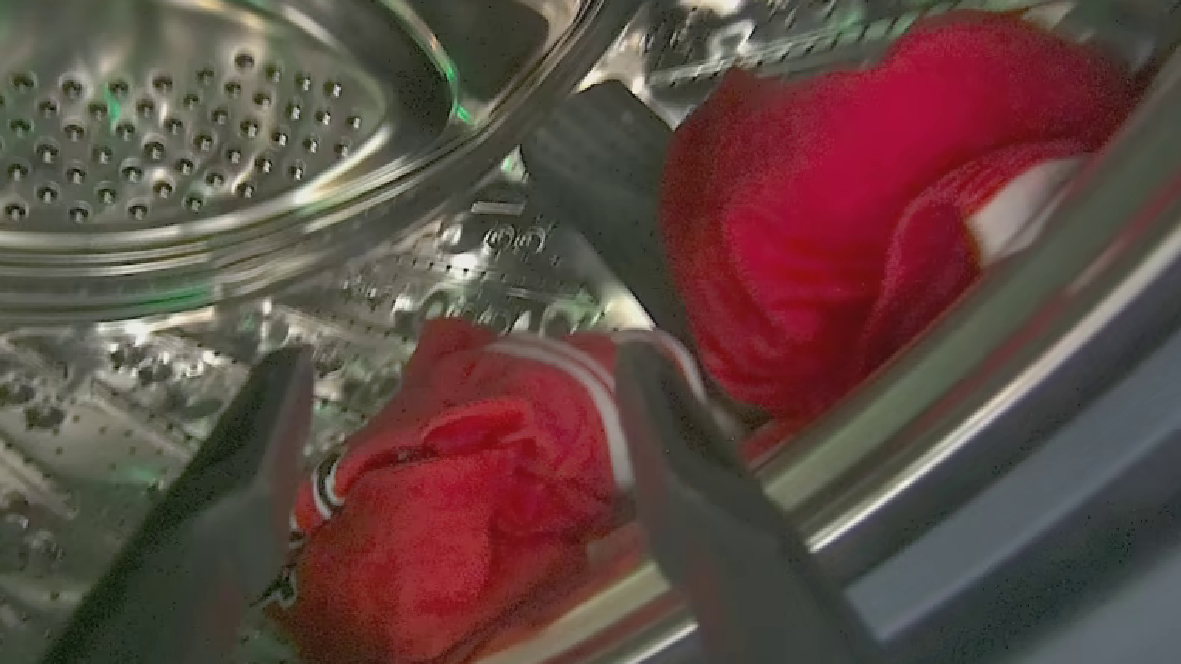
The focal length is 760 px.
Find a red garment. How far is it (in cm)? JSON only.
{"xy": [457, 509], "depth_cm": 19.0}
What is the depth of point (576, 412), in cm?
20.1
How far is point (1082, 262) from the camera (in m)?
0.143
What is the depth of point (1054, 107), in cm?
16.4
